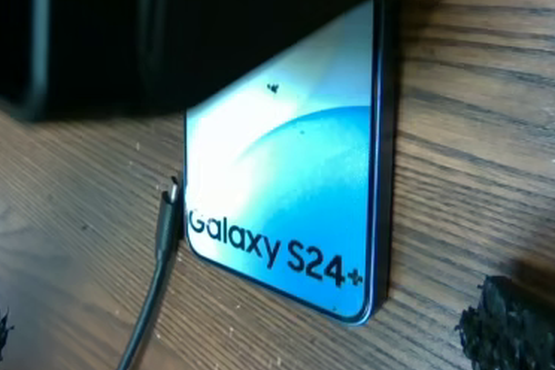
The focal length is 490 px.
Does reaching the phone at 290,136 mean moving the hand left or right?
Right
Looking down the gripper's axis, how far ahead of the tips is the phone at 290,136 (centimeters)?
Around 4.9 cm
